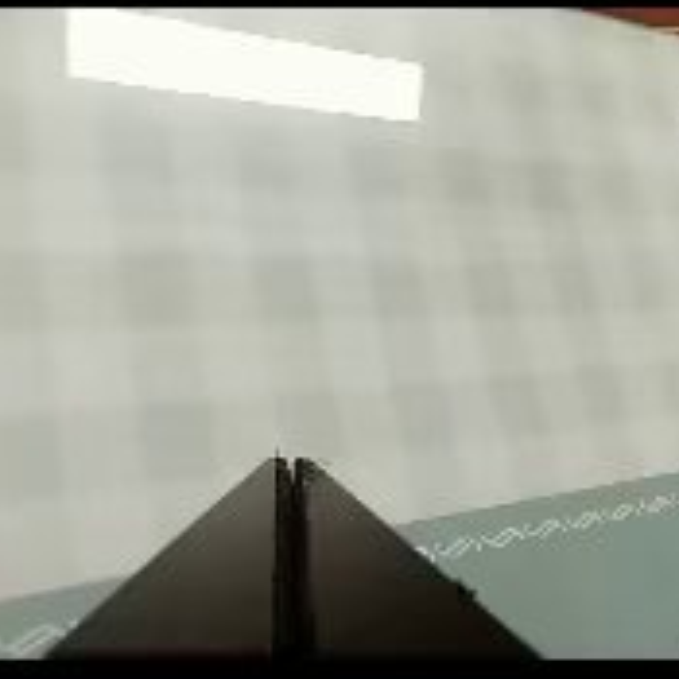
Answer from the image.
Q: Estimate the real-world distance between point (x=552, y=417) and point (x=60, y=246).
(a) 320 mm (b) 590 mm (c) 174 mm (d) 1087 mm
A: a
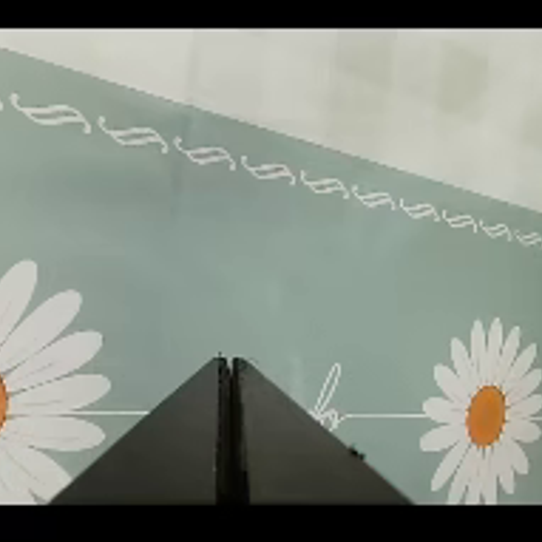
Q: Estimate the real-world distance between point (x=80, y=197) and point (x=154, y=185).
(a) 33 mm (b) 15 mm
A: a
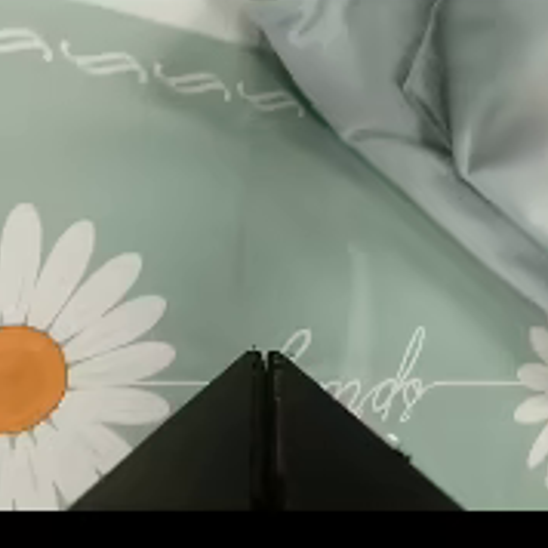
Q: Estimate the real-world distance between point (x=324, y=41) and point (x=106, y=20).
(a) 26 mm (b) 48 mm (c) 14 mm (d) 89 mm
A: d
